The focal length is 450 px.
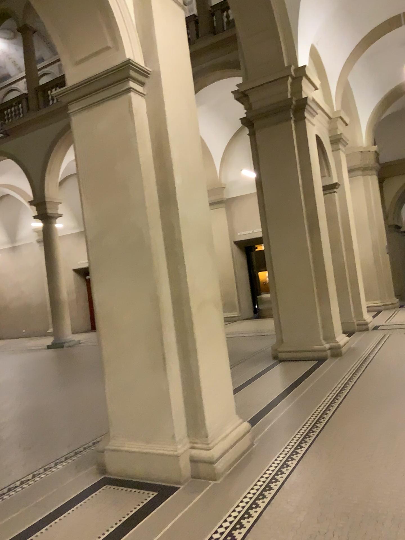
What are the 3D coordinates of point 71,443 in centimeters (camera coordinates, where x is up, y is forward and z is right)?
(-176, 443, -128)

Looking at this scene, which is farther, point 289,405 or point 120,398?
point 289,405

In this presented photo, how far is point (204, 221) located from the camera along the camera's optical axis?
12.7 feet

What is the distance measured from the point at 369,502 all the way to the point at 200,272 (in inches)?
77.9

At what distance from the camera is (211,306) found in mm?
3748

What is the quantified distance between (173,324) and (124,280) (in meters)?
0.52

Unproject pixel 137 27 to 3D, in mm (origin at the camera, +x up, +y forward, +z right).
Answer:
(1910, 3631, -520)

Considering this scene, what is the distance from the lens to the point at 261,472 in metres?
3.26

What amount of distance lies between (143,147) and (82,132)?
0.62m

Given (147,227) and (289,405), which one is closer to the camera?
(147,227)

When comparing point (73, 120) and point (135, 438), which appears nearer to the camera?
point (135, 438)

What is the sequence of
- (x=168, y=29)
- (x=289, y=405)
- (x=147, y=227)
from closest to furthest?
(x=147, y=227), (x=168, y=29), (x=289, y=405)

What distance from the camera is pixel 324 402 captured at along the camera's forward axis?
15.3 ft

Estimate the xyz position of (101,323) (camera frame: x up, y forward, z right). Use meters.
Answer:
(-0.49, 3.74, -0.83)

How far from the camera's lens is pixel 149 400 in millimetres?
3529

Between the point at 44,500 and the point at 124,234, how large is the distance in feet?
6.73

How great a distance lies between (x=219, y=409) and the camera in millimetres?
3662

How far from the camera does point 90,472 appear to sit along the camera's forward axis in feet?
12.2

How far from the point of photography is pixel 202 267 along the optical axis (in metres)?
3.74

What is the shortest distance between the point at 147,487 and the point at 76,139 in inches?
112

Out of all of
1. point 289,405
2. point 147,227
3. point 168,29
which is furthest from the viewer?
point 289,405

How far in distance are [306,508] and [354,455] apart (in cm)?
82

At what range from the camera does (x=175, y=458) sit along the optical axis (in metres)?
3.39
